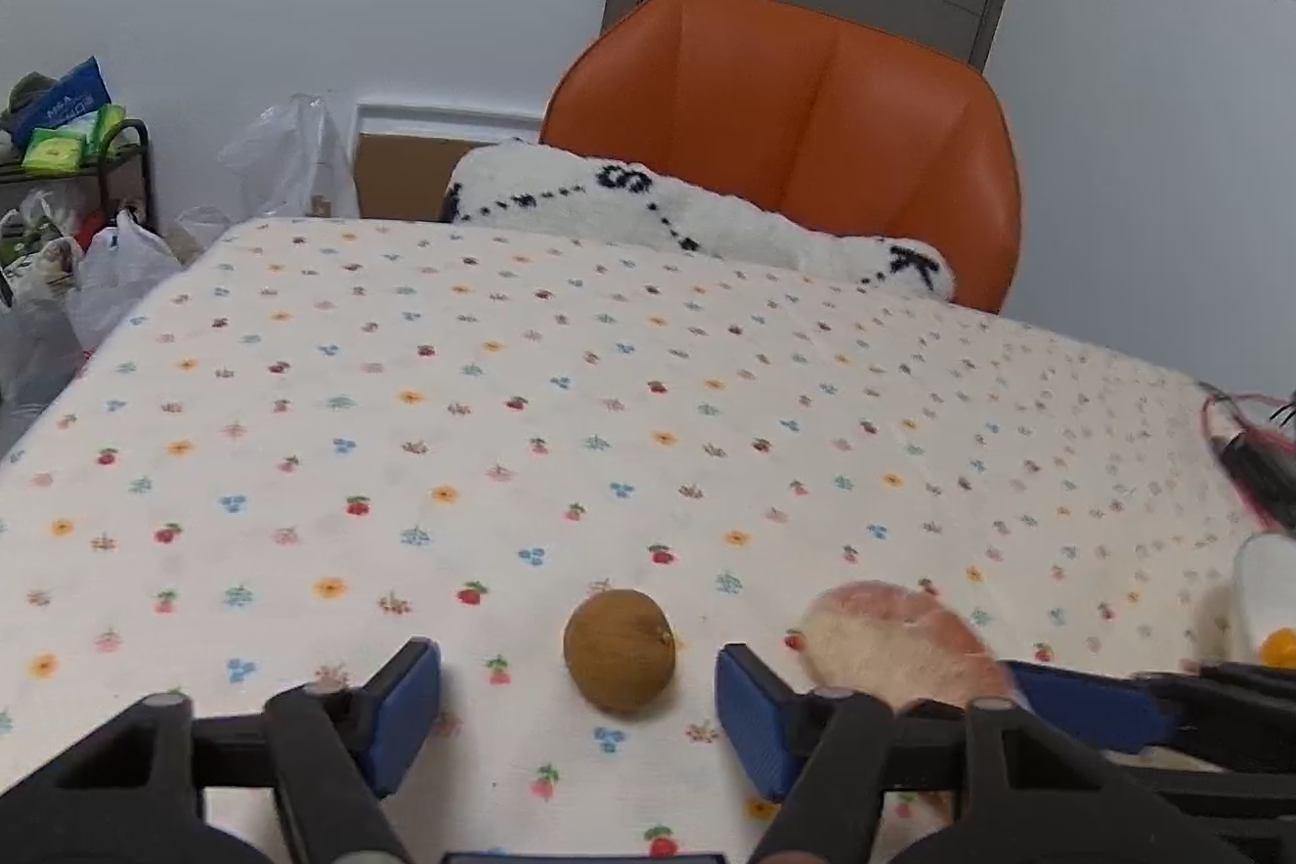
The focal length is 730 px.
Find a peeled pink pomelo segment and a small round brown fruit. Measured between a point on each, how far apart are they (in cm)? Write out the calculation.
Peeled pink pomelo segment: pixel (893, 640), depth ~ 16.9 cm
Small round brown fruit: pixel (620, 652), depth ~ 15.7 cm
Difference across the image ~ 7.0 cm
Depth difference = 16.9 - 15.7 = 1.2 cm
Straight-line distance = sqrt(difference across the image**2 + depth difference**2) = sqrt(7.0**2 + 1.2**2) = 7.1 cm
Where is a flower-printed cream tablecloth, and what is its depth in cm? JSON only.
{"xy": [395, 469], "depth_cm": 21.7}
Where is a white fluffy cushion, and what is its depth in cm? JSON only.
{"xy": [688, 220], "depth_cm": 61.1}
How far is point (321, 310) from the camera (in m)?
0.28
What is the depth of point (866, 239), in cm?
60.9
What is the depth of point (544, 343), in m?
0.29
